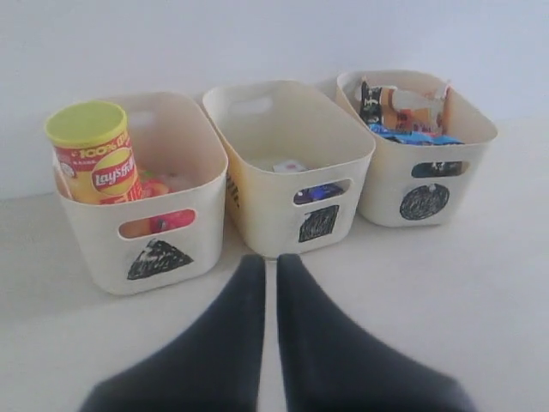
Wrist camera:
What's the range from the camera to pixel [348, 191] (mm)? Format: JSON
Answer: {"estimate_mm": 505}
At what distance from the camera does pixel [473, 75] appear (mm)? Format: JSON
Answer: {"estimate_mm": 797}
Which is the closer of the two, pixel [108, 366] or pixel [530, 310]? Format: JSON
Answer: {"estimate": "pixel [108, 366]"}
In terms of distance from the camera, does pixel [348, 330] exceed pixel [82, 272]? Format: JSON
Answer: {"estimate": false}
